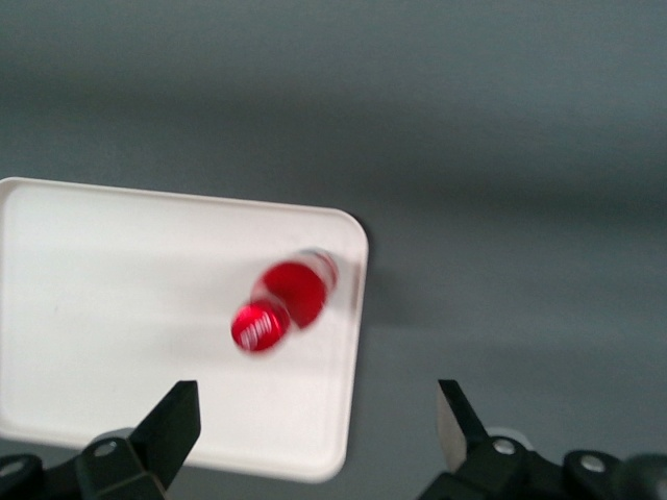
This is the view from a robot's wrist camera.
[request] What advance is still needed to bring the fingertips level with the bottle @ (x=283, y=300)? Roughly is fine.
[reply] About 4 in along the axis.
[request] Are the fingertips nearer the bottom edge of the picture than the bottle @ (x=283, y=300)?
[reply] Yep.
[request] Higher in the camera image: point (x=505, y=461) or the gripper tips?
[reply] In the camera image, the gripper tips appear higher than point (x=505, y=461).
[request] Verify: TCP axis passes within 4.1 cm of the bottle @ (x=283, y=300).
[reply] yep
